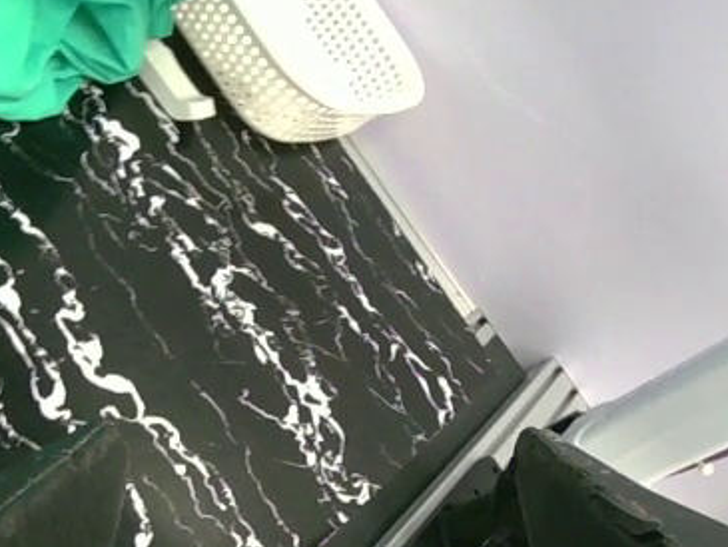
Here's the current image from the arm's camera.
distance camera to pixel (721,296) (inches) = 30.8
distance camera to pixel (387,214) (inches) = 32.2
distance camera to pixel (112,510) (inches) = 5.4
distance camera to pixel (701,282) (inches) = 31.0
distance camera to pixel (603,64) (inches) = 30.5
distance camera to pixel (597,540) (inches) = 4.0
